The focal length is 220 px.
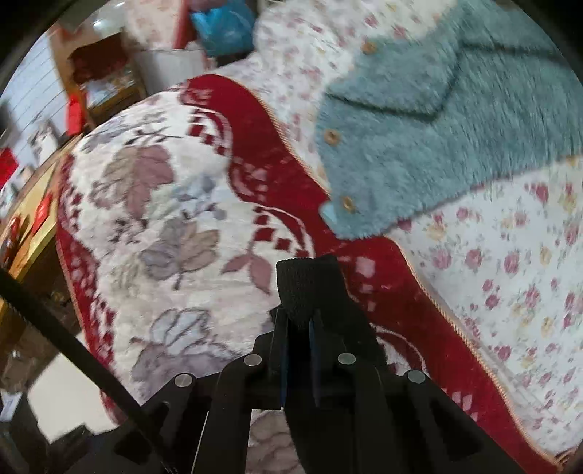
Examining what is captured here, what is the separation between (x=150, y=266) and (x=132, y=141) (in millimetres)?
262

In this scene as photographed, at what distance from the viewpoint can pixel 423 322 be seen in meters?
0.273

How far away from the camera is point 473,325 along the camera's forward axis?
0.246 meters

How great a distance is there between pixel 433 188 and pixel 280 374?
27.8 cm

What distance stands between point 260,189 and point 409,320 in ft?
1.064

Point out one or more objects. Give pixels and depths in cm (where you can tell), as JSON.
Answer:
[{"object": "floral bedsheet", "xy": [510, 292]}, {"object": "fluffy teal garment", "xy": [437, 146], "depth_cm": 22.1}]

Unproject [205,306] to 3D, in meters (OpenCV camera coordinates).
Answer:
(-0.107, 0.059, 0.256)

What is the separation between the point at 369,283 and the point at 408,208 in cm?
11.6

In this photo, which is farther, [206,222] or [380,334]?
[206,222]

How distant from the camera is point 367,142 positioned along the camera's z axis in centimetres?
28.8

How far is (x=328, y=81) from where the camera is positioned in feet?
1.023

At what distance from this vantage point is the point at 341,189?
0.351m

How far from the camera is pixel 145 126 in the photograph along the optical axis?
32.7 centimetres

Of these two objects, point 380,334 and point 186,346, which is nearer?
point 186,346

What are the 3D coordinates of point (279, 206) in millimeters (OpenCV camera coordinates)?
(-22, -85, 364)

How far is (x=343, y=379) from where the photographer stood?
7.2 cm

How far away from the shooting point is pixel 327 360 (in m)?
0.079

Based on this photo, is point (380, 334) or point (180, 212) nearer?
point (380, 334)
